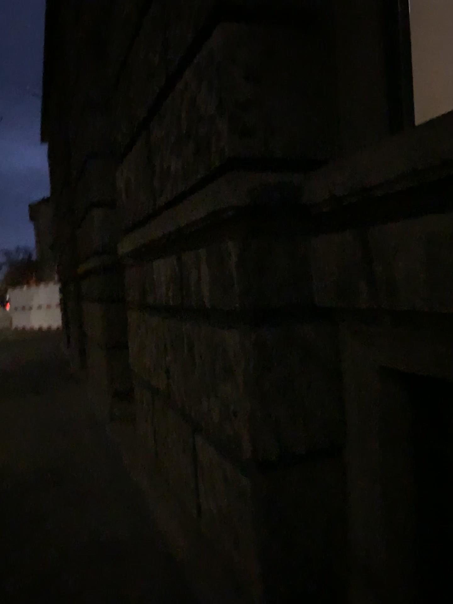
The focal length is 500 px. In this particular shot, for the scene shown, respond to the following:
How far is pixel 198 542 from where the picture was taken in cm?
242

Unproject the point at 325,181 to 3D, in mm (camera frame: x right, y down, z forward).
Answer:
(321, -365, 1619)

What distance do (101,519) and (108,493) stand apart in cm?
40

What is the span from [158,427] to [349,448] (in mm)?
1451

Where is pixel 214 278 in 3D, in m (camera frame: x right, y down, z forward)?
(-0.04, -0.07, 1.94)

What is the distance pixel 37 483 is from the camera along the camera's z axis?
366 centimetres

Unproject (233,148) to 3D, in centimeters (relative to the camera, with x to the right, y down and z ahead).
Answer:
(3, -49, 168)

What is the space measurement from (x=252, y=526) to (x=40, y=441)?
3.53 m

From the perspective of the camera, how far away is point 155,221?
8.23ft

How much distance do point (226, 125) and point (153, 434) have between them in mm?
2054

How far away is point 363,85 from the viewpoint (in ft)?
5.83

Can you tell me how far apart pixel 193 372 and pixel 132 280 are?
153cm

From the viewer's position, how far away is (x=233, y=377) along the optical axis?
1.74 m

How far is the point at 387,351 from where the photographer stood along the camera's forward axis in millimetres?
1542

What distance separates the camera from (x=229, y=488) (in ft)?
6.18

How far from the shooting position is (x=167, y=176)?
2365 millimetres

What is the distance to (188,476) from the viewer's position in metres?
2.42
